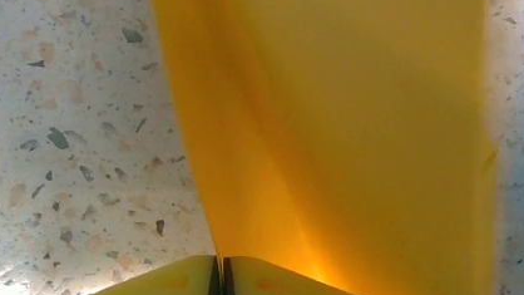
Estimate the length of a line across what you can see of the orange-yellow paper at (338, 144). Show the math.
Physical size ≈ 7.1 cm
Edge pixels: (198, 186), (483, 101)
Size in the image = √((483 − 198)² + (186 − 101)²) = 297 px
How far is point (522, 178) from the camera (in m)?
0.122
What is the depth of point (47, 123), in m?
0.101
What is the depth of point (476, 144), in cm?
11.7
